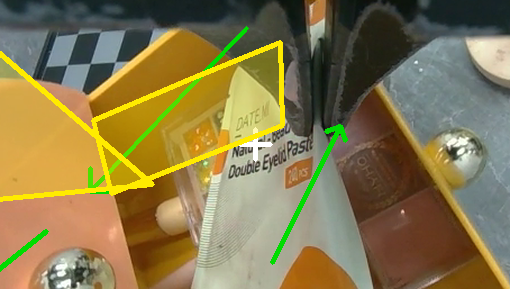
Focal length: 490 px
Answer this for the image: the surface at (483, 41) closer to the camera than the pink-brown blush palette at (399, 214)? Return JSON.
{"value": false}
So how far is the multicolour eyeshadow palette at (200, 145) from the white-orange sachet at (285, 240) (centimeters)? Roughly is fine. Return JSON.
{"value_cm": 11}
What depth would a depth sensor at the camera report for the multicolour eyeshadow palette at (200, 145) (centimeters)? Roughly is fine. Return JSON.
{"value_cm": 25}
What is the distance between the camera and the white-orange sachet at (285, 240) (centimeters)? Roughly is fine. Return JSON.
{"value_cm": 14}
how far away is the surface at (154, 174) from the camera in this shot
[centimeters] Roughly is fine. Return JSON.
{"value_cm": 28}
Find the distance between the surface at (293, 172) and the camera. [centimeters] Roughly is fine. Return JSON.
{"value_cm": 15}
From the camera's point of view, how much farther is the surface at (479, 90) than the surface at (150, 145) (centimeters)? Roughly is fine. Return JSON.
{"value_cm": 5}
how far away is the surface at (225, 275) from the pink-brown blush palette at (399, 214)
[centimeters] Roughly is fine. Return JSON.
{"value_cm": 8}
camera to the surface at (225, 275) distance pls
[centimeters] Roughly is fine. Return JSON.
{"value_cm": 16}
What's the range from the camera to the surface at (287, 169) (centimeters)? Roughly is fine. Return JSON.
{"value_cm": 15}
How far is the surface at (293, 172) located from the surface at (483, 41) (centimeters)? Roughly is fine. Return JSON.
{"value_cm": 23}
